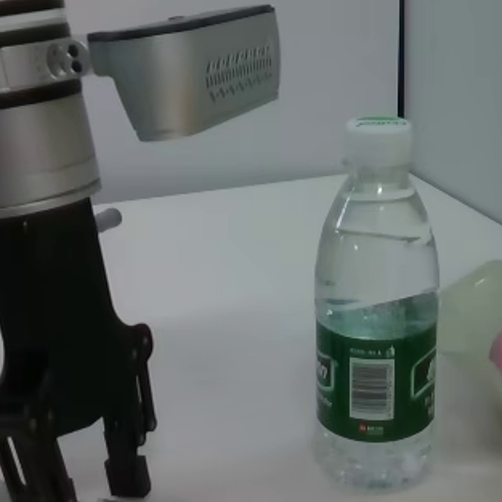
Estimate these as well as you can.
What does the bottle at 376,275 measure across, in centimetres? Something like 6 cm.
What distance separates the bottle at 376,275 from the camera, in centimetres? 44 cm, roughly.
